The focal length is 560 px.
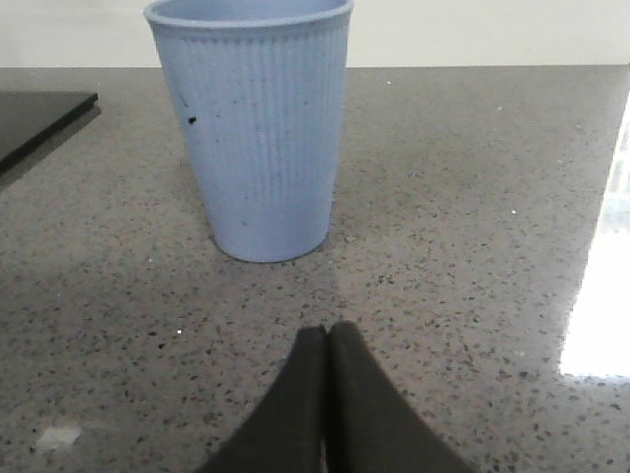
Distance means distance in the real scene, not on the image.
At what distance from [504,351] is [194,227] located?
0.16m

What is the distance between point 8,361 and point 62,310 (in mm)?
30

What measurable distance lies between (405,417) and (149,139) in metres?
0.36

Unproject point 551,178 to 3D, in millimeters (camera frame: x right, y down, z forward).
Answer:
(138, -34, 321)

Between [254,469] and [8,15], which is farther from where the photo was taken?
[8,15]

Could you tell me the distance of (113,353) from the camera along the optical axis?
0.21 metres

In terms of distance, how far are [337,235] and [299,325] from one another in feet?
0.22

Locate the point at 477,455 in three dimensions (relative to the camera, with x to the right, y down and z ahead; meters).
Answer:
(0.049, 0.065, 0.169)

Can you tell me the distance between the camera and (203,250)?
0.27 metres

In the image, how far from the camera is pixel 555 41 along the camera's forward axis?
518mm

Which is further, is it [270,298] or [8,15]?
[8,15]

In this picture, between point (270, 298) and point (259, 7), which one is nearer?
point (270, 298)

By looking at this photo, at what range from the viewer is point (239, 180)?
23.0 cm

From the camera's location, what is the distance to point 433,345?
20.8 centimetres

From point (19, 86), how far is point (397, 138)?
0.35 meters

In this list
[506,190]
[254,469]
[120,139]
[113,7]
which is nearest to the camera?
[254,469]

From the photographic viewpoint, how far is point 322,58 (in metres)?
0.21

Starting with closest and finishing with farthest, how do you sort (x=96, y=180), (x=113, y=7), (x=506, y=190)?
(x=506, y=190), (x=96, y=180), (x=113, y=7)

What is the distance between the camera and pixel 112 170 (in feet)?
1.16

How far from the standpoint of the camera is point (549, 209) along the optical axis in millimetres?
291

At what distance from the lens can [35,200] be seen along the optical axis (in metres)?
0.32

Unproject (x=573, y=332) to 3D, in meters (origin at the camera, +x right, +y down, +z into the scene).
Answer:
(0.098, 0.036, 0.211)

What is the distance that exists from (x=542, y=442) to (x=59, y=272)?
20.9 cm
